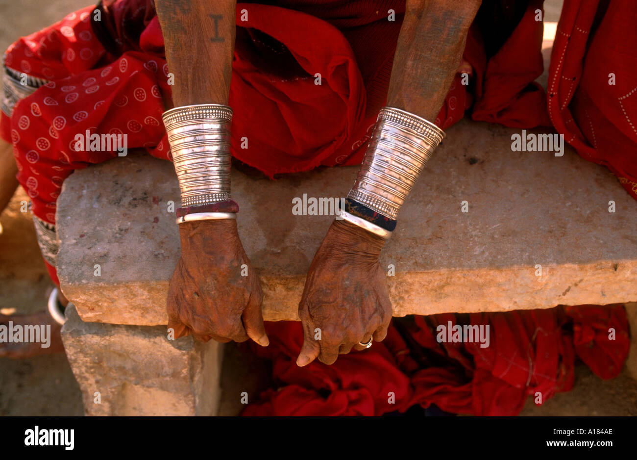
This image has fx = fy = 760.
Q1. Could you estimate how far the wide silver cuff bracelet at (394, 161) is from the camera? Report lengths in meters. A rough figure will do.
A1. Seen from the camera, the wide silver cuff bracelet at (394, 161) lies at a depth of 0.80 m.

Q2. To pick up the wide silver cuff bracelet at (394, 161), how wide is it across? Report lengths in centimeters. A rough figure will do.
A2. The wide silver cuff bracelet at (394, 161) is roughly 6 cm across.

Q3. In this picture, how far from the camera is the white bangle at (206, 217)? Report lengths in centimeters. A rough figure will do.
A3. Looking through the camera, the white bangle at (206, 217) is about 81 cm away.

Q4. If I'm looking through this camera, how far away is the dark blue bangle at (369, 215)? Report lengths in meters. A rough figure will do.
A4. In this image, the depth of the dark blue bangle at (369, 215) is roughly 0.81 m.

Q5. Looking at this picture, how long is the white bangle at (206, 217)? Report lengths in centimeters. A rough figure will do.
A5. The real-world length of the white bangle at (206, 217) comes to approximately 6 cm.

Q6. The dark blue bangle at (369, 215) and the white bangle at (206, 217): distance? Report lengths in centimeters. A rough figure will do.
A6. The actual distance between the dark blue bangle at (369, 215) and the white bangle at (206, 217) is close to 18 cm.

